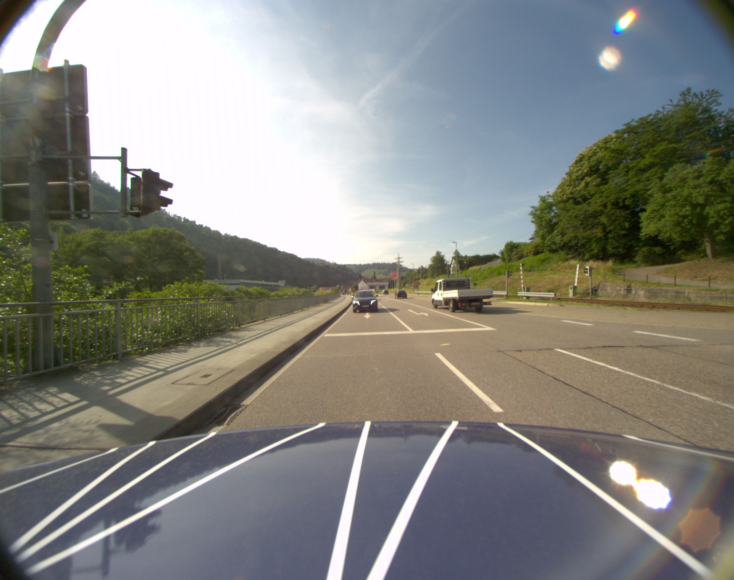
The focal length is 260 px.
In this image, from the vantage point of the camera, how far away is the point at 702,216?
20.6m

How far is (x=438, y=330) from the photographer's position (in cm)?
1005

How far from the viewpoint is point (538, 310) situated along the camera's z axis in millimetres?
15555

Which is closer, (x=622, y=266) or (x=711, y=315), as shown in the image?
(x=711, y=315)

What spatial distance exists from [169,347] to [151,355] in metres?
0.84

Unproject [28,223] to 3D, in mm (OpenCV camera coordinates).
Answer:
(-5268, -1071, 3993)

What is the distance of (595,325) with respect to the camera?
9989 mm

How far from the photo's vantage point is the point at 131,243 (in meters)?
72.0

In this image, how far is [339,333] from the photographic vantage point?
10413mm

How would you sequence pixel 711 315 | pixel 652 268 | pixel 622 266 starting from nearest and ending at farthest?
pixel 711 315
pixel 652 268
pixel 622 266

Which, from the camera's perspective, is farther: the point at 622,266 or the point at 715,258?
the point at 622,266

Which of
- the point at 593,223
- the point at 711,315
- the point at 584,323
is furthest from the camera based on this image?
the point at 593,223

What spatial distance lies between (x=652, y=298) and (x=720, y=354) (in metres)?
20.8

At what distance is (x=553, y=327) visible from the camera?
32.3 ft

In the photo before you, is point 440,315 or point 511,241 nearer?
point 440,315

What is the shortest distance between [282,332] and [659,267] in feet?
124

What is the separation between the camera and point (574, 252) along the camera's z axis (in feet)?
130

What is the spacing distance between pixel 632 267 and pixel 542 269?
10.7 metres

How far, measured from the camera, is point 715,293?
656 inches

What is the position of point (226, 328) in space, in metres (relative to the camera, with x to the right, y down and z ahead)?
(-5.03, 1.27, 9.12)

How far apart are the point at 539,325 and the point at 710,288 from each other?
18.9 m

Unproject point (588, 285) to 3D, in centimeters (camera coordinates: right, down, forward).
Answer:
(2272, -78, 2665)

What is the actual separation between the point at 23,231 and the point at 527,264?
5282cm
